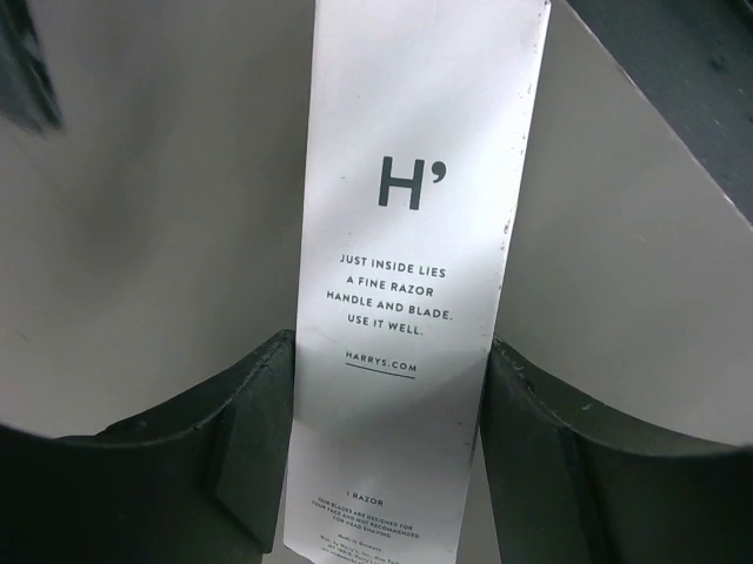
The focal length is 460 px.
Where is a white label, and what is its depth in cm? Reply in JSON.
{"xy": [425, 82], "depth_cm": 10.7}
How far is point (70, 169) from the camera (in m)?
0.18
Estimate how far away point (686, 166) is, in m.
0.13
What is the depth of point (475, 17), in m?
0.10
